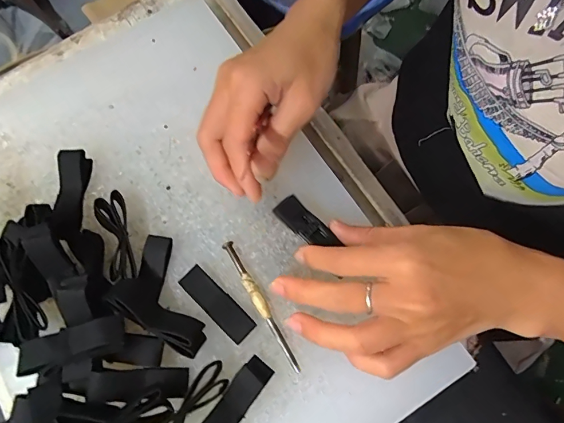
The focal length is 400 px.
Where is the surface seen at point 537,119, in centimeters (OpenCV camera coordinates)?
(14.2, -5.1, 22.4)

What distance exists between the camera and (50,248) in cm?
24.6

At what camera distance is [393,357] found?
0.722ft

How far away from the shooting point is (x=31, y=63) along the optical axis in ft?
1.168

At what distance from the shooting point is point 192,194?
0.293 metres

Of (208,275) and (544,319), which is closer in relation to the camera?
(544,319)

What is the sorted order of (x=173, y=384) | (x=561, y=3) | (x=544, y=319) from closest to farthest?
(x=561, y=3) < (x=544, y=319) < (x=173, y=384)

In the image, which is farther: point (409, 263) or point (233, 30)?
point (233, 30)

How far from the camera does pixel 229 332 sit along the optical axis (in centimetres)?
25.6

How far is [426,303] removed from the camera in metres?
0.211

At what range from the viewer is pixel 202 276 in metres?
0.268

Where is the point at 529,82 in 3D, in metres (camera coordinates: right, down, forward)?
(0.137, -0.071, 0.222)

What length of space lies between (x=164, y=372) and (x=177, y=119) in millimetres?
182

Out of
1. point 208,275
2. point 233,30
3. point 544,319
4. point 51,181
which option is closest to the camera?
point 544,319

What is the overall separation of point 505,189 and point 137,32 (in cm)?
31.9

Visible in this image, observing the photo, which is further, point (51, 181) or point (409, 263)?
point (51, 181)

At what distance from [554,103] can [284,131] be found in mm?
148

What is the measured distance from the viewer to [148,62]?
1.084 feet

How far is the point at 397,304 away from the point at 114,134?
0.240 meters

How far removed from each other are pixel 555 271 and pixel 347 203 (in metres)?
0.137

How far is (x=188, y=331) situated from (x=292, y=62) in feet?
0.575

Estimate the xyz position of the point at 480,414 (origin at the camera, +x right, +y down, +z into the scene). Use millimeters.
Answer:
(138, 141, 280)

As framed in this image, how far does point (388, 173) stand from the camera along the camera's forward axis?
0.417m
